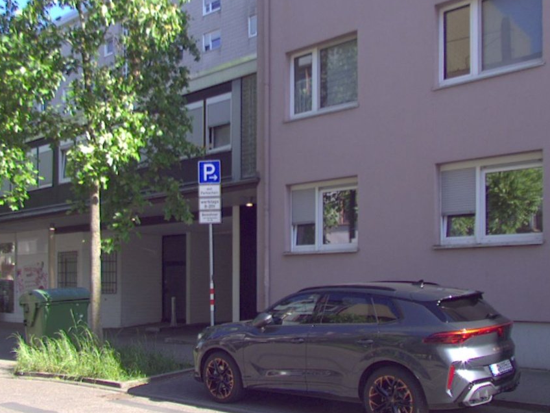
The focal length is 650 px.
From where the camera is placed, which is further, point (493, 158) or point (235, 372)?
point (493, 158)

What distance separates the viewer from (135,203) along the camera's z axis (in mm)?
13907

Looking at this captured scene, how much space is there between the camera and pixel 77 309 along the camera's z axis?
1341cm

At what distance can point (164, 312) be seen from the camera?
23.2 m

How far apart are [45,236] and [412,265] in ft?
53.0

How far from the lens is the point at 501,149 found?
10971mm

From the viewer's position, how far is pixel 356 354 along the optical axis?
7233mm

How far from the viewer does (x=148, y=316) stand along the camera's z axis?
2280 centimetres

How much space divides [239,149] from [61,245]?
9.01 metres

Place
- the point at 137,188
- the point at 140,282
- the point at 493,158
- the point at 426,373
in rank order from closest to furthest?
1. the point at 426,373
2. the point at 493,158
3. the point at 137,188
4. the point at 140,282

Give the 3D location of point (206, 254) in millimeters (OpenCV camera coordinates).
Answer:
(-2463, 1670, 22910)

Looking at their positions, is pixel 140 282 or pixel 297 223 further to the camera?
pixel 140 282

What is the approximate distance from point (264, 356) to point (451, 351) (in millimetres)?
2530

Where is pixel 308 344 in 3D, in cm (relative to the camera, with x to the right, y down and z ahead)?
(40, 160, 767)

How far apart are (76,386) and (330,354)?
17.4 feet

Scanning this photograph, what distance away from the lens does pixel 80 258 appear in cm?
2204

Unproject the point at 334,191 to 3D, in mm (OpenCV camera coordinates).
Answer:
(1179, -267, 13297)

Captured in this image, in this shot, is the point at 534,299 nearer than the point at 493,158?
Yes

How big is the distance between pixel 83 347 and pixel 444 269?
7.14m

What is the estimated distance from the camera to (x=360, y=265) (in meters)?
12.4

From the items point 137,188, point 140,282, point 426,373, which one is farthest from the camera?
point 140,282

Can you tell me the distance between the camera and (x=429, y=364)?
6663mm

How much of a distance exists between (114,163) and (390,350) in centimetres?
629
